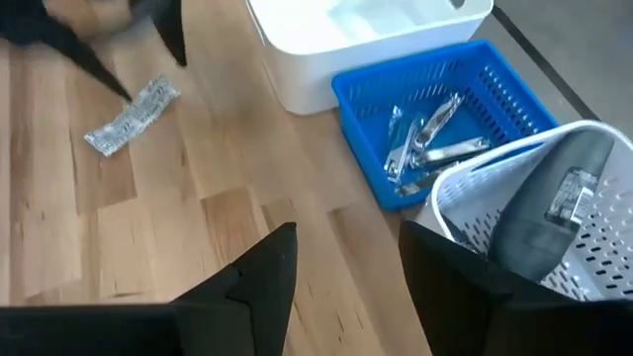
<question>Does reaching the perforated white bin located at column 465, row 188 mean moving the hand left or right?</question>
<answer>right</answer>
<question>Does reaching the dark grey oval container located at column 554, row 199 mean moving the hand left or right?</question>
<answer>right</answer>
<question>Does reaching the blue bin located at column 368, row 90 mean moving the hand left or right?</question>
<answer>right</answer>
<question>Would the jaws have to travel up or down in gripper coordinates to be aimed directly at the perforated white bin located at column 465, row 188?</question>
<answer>down</answer>
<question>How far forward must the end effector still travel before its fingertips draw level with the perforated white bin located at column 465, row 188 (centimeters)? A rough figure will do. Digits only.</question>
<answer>11</answer>
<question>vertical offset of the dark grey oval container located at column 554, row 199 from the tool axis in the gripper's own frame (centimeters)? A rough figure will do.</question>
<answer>down: 3</answer>
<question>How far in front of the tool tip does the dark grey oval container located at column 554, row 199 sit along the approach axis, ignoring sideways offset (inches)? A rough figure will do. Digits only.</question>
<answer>4</answer>
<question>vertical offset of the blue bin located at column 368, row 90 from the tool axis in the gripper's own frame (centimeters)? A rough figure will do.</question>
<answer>up: 3</answer>
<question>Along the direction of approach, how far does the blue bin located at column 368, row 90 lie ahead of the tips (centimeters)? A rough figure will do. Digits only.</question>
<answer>18</answer>
